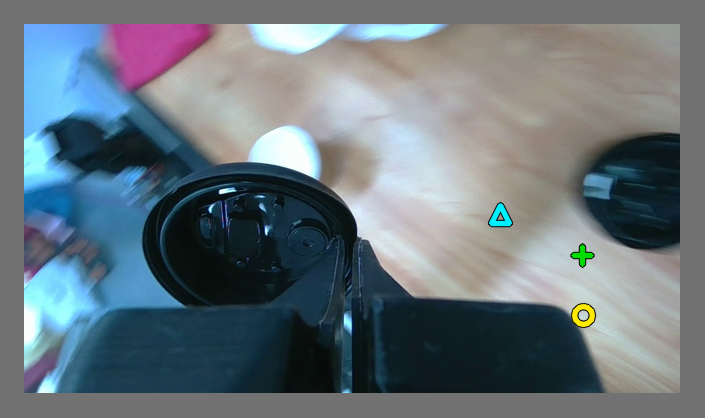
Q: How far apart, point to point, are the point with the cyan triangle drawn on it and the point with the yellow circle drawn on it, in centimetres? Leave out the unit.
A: 13.0
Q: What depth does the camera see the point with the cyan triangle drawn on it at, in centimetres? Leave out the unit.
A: 36.1
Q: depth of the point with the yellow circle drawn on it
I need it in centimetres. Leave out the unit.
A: 33.6
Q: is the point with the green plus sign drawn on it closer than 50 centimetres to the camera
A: yep
